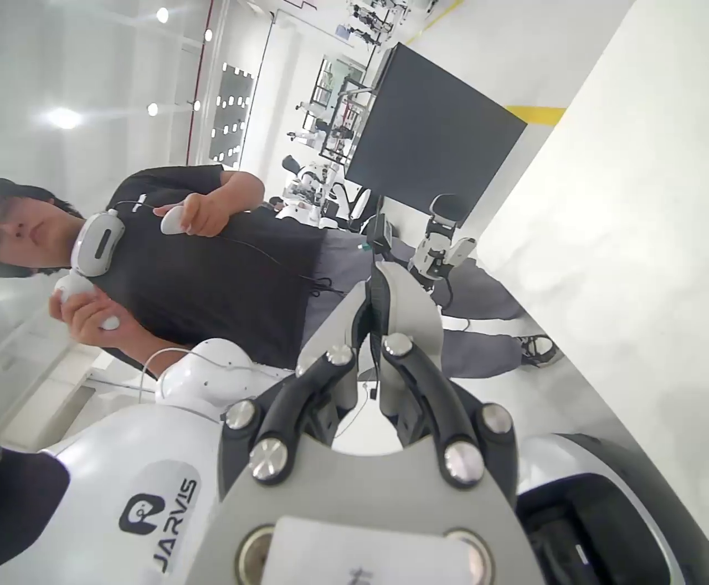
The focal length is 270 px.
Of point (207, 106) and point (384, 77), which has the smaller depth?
Point (384, 77).
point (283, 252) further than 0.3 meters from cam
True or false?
True.
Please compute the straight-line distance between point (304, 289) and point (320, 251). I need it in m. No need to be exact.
0.12 meters.
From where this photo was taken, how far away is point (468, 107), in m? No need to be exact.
1.46 meters.
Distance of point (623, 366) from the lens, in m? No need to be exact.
0.32 meters.
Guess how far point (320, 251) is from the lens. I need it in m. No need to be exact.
0.73 meters.
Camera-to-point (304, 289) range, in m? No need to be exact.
0.68 meters.
